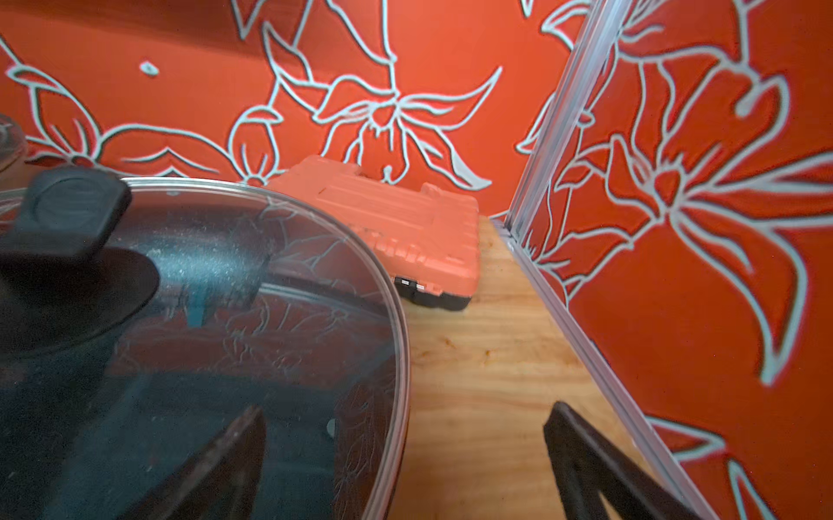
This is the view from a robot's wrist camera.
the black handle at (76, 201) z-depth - 0.12 m.
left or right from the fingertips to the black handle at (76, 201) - Left.
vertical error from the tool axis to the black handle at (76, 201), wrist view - Up 0.05 m.
